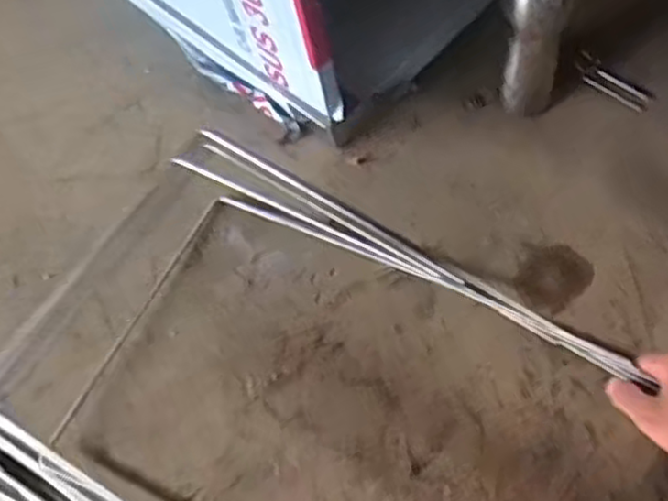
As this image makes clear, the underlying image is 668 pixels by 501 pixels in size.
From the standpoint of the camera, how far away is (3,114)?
0.90 metres

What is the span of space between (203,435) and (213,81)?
1.294 ft

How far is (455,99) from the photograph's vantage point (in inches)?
32.52

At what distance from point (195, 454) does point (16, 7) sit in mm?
598

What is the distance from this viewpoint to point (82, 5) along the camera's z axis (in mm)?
955

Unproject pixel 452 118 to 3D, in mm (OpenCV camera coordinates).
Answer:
(136, -150, 822)

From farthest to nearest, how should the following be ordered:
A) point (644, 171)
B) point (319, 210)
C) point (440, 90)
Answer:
point (440, 90) > point (644, 171) > point (319, 210)

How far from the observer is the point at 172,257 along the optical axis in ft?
2.55

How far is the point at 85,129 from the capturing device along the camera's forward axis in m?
0.88

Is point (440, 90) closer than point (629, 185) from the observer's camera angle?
No

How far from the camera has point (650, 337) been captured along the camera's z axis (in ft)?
2.25

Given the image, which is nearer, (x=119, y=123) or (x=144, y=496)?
(x=144, y=496)

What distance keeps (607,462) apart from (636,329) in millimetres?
136

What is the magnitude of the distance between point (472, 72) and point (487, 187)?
0.14 metres

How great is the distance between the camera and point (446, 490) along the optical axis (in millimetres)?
653

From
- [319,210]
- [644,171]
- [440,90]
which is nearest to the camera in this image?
[319,210]

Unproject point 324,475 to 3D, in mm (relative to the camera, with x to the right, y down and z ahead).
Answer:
(-5, 205, 676)

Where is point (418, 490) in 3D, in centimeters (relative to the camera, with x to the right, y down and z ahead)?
(7.8, 21.7, 65.5)

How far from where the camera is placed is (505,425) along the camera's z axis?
671 millimetres

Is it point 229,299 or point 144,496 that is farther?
point 229,299

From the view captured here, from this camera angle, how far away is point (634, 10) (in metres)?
0.84

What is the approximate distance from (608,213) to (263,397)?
39.8 cm

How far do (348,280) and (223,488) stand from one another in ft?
0.73
